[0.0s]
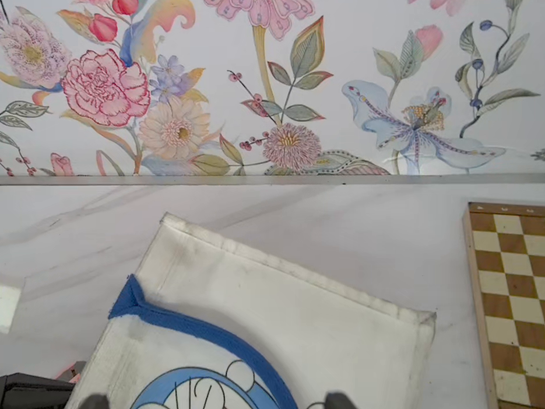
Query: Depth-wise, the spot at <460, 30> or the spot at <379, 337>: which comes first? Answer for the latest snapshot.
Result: spot at <379, 337>
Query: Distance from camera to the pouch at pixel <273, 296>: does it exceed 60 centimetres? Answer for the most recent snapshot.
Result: No.
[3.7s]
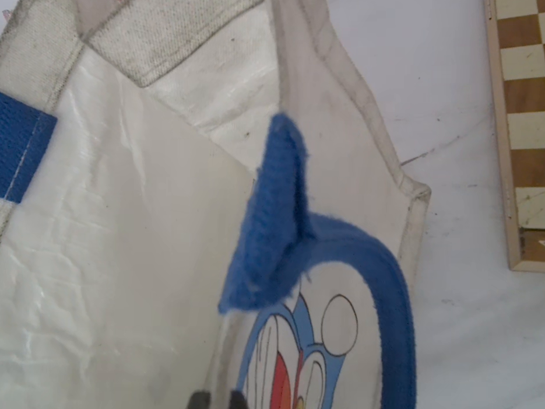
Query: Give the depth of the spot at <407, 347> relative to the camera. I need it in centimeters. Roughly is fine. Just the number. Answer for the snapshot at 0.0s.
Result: 27
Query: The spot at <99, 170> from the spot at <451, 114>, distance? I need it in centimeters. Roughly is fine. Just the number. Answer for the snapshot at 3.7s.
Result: 29
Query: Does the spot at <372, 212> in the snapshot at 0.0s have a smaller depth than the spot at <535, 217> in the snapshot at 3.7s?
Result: No.
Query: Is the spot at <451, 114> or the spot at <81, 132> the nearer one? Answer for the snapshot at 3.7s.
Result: spot at <81, 132>
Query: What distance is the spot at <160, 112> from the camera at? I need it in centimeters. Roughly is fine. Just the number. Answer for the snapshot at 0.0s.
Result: 61
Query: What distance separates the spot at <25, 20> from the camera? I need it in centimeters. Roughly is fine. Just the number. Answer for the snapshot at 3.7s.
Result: 13
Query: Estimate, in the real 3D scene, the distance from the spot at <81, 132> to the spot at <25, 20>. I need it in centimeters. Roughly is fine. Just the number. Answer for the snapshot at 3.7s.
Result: 4
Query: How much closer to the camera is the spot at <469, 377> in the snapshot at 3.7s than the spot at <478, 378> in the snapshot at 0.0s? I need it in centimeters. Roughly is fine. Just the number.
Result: 16
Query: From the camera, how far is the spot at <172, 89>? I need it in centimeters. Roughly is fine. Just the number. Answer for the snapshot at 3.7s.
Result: 16
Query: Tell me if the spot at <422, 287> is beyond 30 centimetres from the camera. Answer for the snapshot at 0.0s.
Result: Yes.
